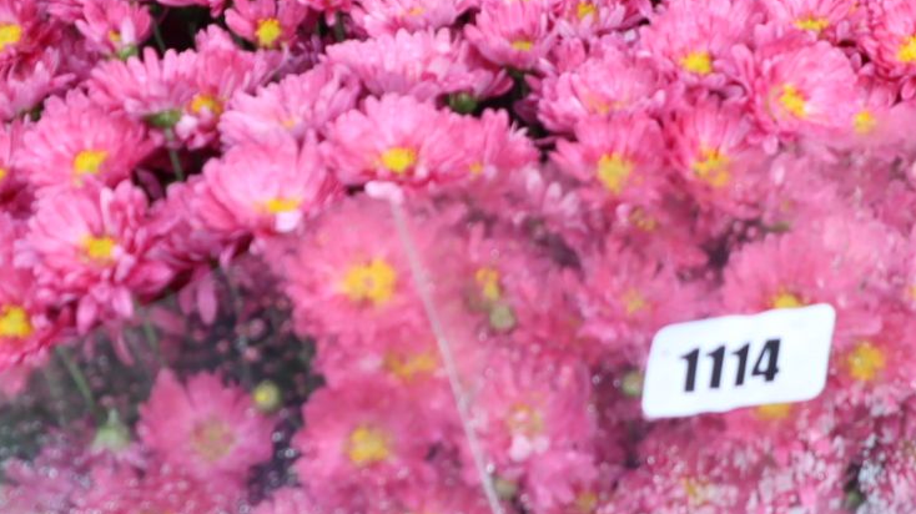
> How far would I have to move to get from the small white price tag at <738, 363> to point <372, 401> in a straight line?
A: 11mm B: 40mm C: 21mm D: 79mm
D
> Judge whether the small white price tag at <738, 363> lies more than 1000mm away from the camera.
A: No B: Yes
A
> How far is point <713, 142> located from point <427, 384>?
A: 37mm B: 81mm
B
> camera to point <427, 384> distance pls
A: 80mm B: 266mm C: 485mm D: 146mm
C
